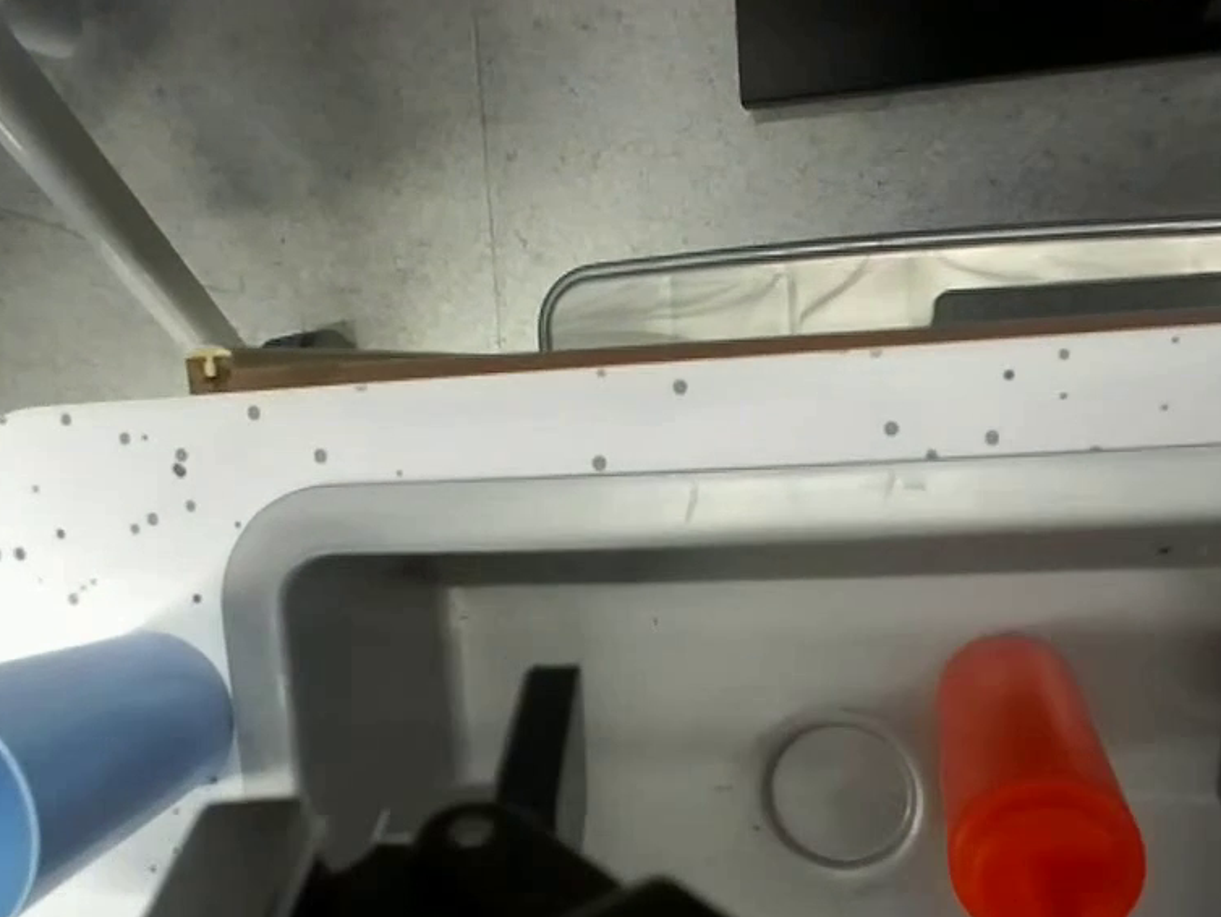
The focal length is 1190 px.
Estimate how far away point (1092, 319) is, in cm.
20.9
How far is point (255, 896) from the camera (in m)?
0.10
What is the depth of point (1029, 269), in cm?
32.0
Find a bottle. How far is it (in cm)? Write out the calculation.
Location: (1042, 830)
Endpoints: (947, 831), (1108, 766)
Size in pixels = √((1108 - 947)² + (831 - 766)²) = 174 px
True size ≈ 2.9 cm
Depth = focal length · true size / size in pixels = 1190 · 2.9 / 174 = 19.8 cm
